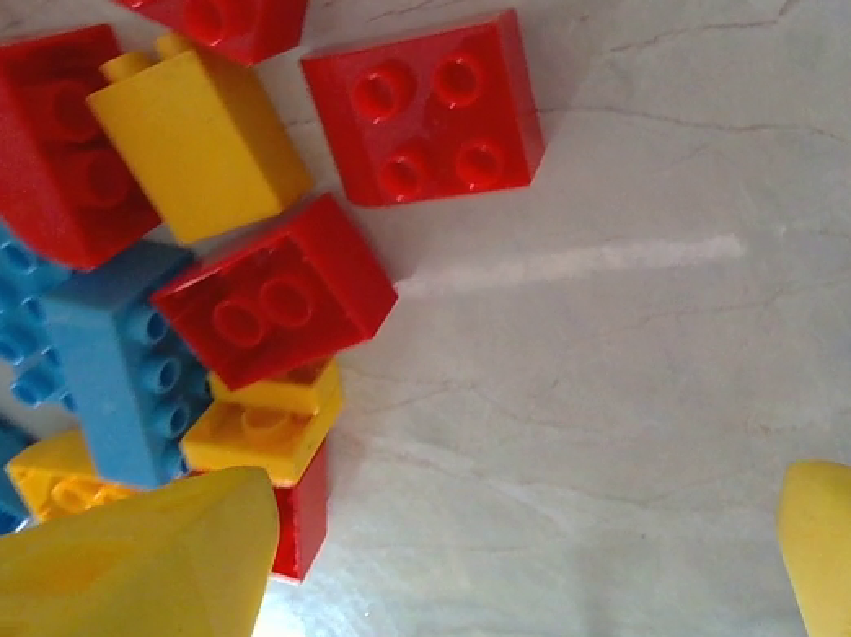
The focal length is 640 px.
If a cloth is pulled across the picture starting from the left edge, which gets covered first: the red lego at (429, 116) or the yellow two-stud brick at (189, 119)?
Answer: the yellow two-stud brick
Would 'it's to the left of the yellow two-stud brick at (189, 119)' be a correct hint for locating the red lego at (429, 116) in this photo?
Answer: no
